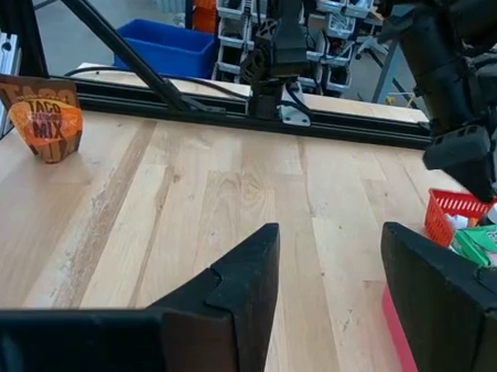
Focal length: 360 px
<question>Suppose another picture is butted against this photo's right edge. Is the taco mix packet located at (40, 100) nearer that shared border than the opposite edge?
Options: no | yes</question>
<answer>no</answer>
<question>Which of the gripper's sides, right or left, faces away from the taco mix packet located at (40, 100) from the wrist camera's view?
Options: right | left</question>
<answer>right</answer>
